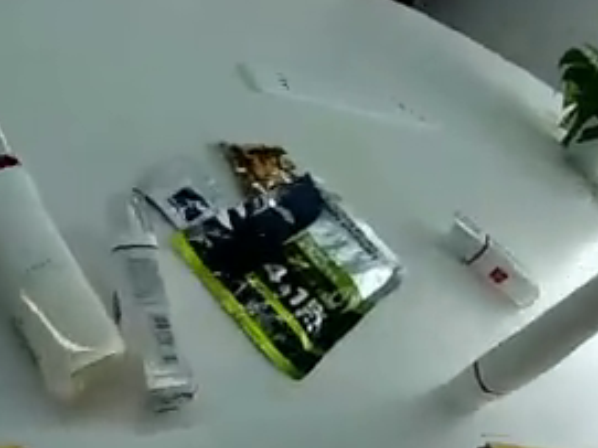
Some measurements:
Give your best guess for how wide the green packet is.
Answer:
About 0.114 m across.
Which is nearer to us in this shot, the small bottle at x=479, y=252 or the white bottle at x=38, y=281?
Answer:
That would be the white bottle.
